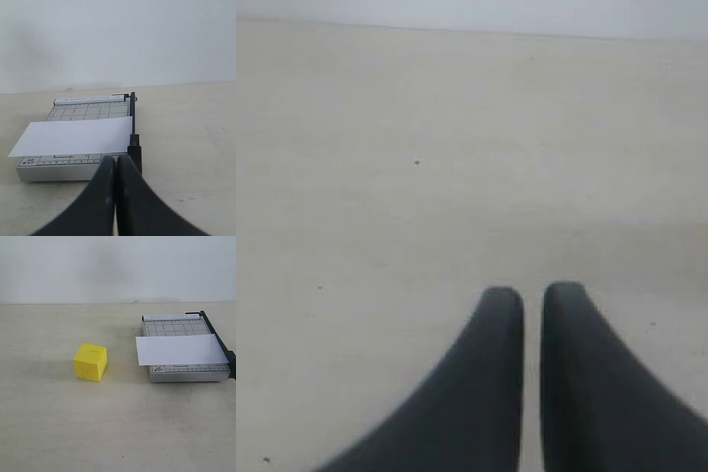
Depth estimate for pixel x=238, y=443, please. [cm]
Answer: 31.6 cm
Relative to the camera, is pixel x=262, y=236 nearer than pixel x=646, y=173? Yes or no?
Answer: yes
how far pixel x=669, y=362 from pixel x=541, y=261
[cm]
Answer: 9.1 cm
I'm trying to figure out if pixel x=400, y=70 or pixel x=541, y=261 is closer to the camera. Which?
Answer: pixel x=541, y=261
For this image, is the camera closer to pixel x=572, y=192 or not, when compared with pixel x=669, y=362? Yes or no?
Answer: no
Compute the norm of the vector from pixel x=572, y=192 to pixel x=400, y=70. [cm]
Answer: 19.9 cm
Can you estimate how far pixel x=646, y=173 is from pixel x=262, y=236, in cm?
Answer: 24.8 cm
